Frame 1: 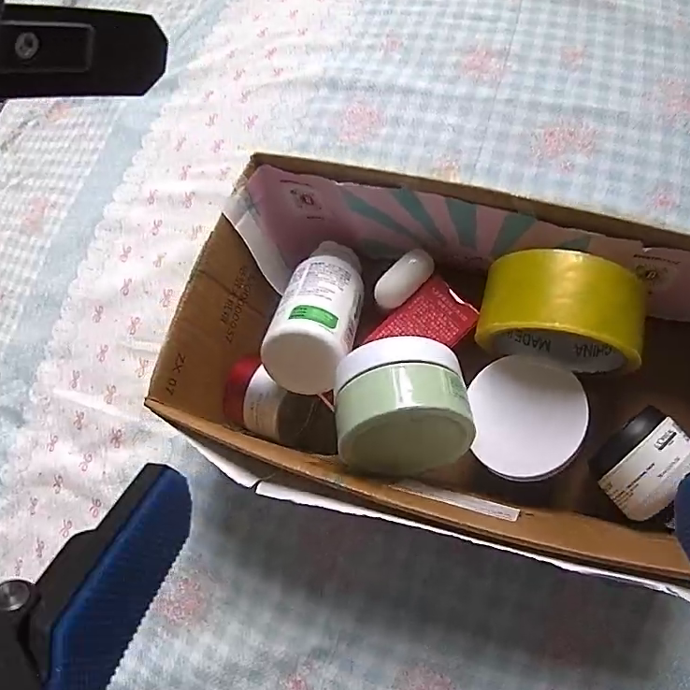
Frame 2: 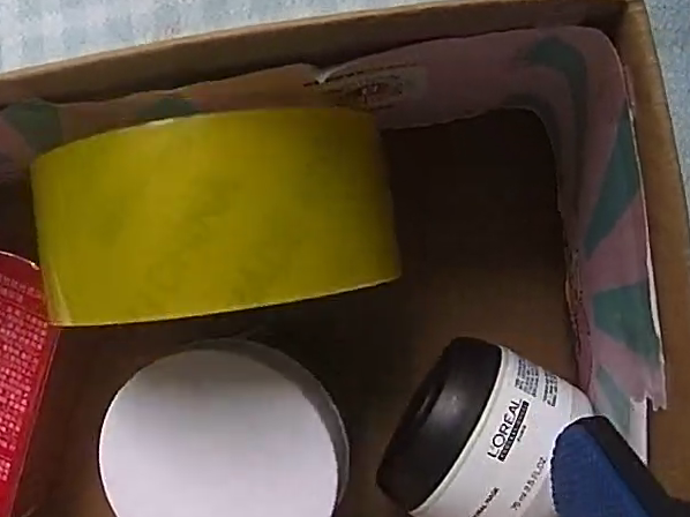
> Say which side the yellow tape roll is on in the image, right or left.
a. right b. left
b
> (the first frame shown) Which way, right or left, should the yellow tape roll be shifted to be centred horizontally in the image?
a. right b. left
b
